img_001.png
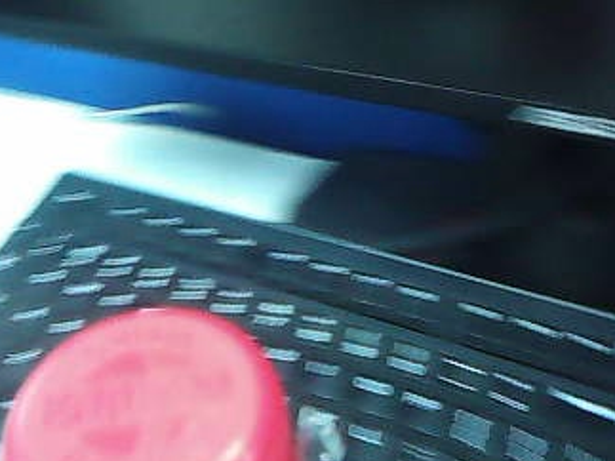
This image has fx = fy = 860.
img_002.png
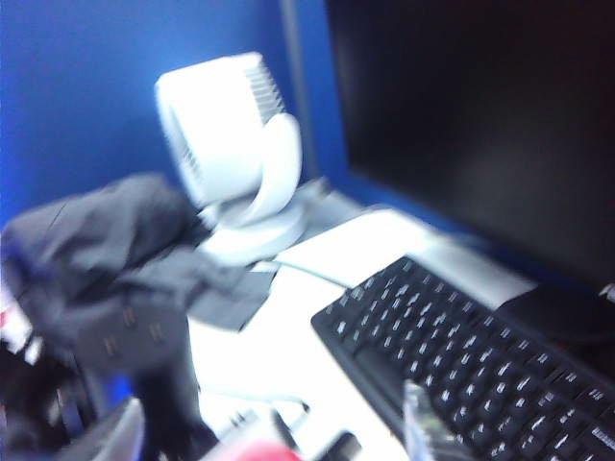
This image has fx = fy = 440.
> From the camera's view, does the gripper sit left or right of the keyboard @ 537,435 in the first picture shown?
left
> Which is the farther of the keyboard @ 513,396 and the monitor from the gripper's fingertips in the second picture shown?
the keyboard
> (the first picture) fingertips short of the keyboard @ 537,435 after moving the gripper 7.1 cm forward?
yes
